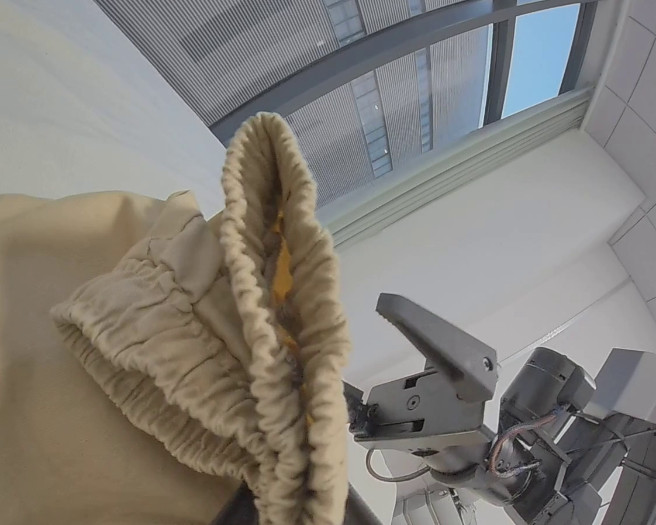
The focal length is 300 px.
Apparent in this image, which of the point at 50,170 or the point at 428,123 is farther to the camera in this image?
the point at 428,123

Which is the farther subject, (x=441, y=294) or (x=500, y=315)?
(x=500, y=315)

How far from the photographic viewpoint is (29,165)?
0.183 m

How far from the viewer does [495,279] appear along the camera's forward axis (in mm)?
1865

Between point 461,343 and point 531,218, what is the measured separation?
224.5 cm

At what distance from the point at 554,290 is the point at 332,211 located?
2023 mm

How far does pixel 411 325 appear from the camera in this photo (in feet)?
0.435

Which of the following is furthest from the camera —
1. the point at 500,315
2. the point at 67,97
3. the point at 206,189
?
the point at 500,315

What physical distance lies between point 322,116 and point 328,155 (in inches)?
9.68

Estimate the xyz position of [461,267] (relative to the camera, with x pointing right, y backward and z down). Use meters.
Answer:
(0.871, -1.927, 0.015)

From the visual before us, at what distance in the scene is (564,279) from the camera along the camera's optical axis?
2.287 m

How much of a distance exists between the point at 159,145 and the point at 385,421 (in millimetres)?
557

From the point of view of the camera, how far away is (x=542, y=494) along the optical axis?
0.533 ft

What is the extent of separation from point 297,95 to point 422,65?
2.266 ft

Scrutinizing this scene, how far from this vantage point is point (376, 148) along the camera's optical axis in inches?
68.87

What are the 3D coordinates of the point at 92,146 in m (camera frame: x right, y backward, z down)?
(-0.270, -0.289, -0.149)

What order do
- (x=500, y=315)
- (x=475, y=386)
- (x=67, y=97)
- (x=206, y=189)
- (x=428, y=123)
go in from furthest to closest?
1. (x=500, y=315)
2. (x=428, y=123)
3. (x=206, y=189)
4. (x=67, y=97)
5. (x=475, y=386)

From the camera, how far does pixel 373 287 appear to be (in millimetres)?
1981

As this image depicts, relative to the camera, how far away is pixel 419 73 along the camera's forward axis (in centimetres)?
142.8

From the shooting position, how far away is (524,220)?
1919mm

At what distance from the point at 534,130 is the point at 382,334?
1.774 meters

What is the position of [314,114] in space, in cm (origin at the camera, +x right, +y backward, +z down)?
(-5.2, -138.0, -69.8)

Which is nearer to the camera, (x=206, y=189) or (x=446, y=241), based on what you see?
(x=206, y=189)
